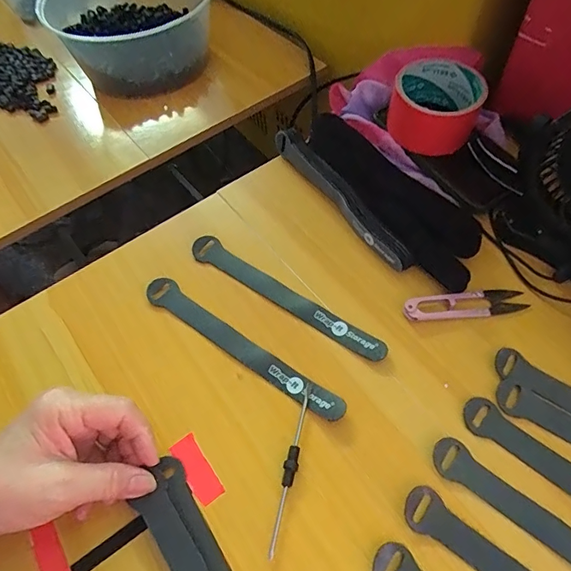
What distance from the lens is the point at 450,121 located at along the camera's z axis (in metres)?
0.414

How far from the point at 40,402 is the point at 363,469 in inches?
8.32

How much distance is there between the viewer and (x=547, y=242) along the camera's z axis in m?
0.381

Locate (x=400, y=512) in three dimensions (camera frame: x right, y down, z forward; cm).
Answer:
(7.4, 14.7, 28.1)

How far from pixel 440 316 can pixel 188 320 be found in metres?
0.211

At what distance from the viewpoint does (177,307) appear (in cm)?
38.0

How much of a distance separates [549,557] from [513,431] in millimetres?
76

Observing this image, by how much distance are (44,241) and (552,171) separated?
3.771 feet

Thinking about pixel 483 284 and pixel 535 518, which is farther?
pixel 483 284

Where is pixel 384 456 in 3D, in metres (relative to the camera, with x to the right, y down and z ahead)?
(0.069, 0.118, 0.301)

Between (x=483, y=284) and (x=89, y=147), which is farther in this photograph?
(x=89, y=147)

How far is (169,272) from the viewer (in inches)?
15.57

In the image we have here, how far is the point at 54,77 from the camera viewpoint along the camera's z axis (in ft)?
2.203

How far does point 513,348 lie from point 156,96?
0.570m

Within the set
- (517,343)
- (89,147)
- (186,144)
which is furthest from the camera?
(89,147)

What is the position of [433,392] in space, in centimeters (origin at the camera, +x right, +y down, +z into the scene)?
(11.1, 8.0, 32.7)

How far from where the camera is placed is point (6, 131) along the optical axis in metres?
0.631

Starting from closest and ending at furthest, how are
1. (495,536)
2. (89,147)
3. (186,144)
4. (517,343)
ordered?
1. (495,536)
2. (517,343)
3. (186,144)
4. (89,147)

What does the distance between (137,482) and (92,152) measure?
20.88 inches

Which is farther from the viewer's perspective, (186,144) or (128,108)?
(128,108)

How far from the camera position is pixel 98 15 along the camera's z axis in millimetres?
662

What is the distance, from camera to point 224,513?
0.291 meters

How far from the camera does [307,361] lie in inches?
13.72
